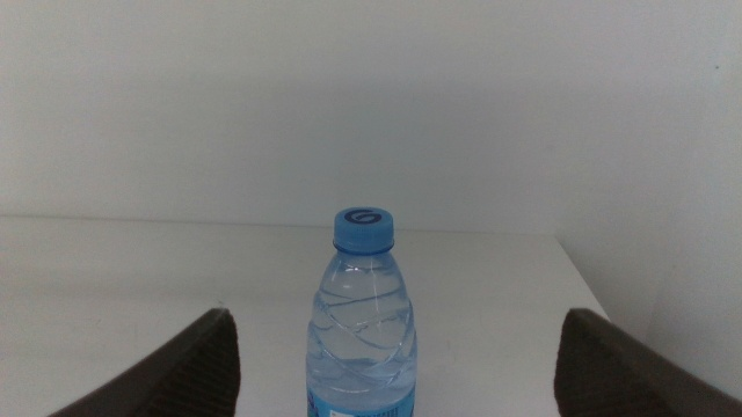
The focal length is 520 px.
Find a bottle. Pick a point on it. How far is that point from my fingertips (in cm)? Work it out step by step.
Where the fingertips would meet: pixel (400, 347), depth ≈ 11.9 cm
Bottle: pixel (362, 337), depth ≈ 26.8 cm
Forward = object depth - fingertip depth = 26.8 - 11.9 = 14.9 cm
Right of the fingertips ≈ -1.1 cm
Down from the fingertips ≈ 3.5 cm
Distance = √(forward² + right² + down²) = √(14.9² + (-1.1)² + 3.5²) = 15.3 cm
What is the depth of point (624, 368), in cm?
9.1
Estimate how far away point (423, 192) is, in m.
0.644
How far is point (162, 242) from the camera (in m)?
0.599
